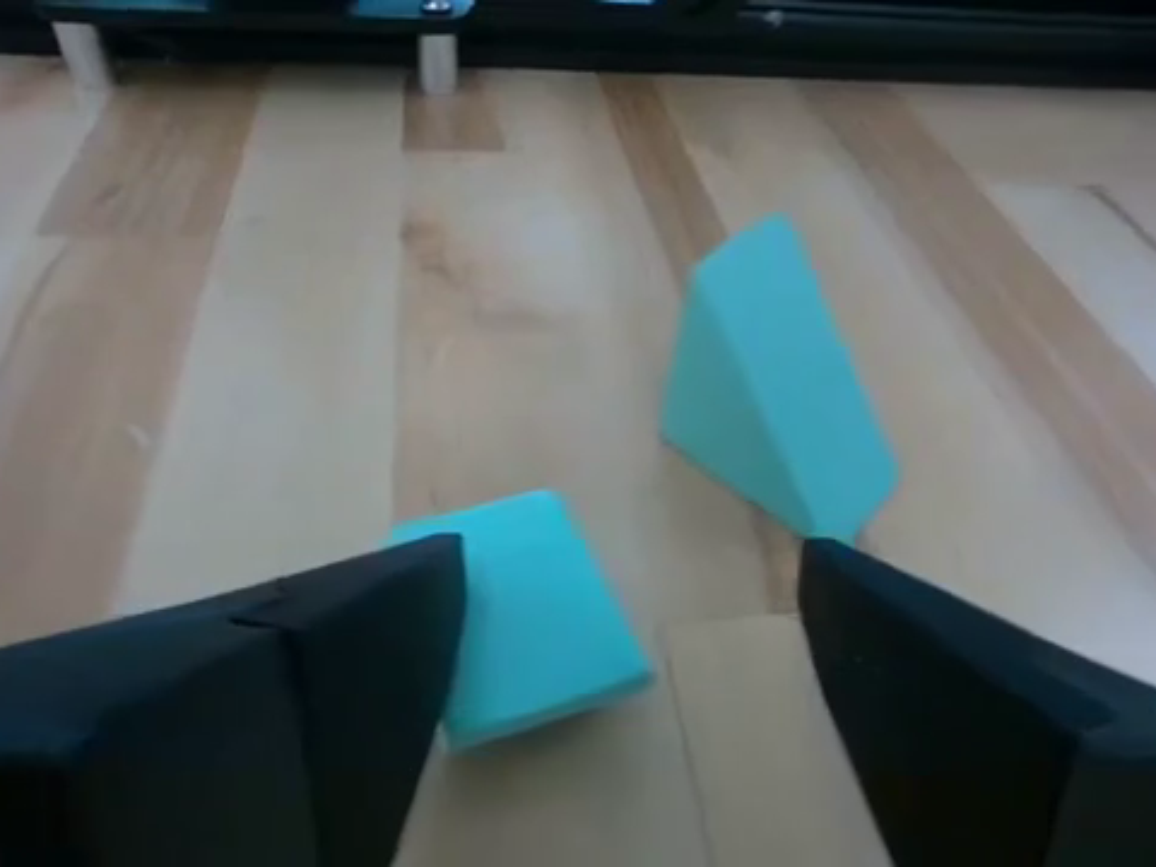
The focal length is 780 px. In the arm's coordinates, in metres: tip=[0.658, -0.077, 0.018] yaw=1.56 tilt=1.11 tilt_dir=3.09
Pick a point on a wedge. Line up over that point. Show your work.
Wedge: pixel (774, 384)
Where the gripper would land: (619, 608)
Offset right in the picture ≈ 0.030 m
Offset up in the picture ≈ 0.042 m
Picture right, in the arm's axes = (cos(yaw), sin(yaw)) = (cos(1.56), sin(1.56)) = (0.011, 1.000)
Picture up, in the arm's axes = (-sin(yaw), cos(yaw)) = (-1.000, 0.011)
Move = offset right * picture right + offset up * picture up = 0.030 * (0.011, 1.000) + 0.042 * (-1.000, 0.011) = (-0.042, 0.030) m
New position = tip + move = (0.658, -0.077) + (-0.042, 0.030) = (0.616, -0.047) m
Length of the move = sqrt((-0.042)^2 + 0.030^2) = 0.052 m
Lined up before moving (within 0.02 m)? 0.052 >= 0.02, so no
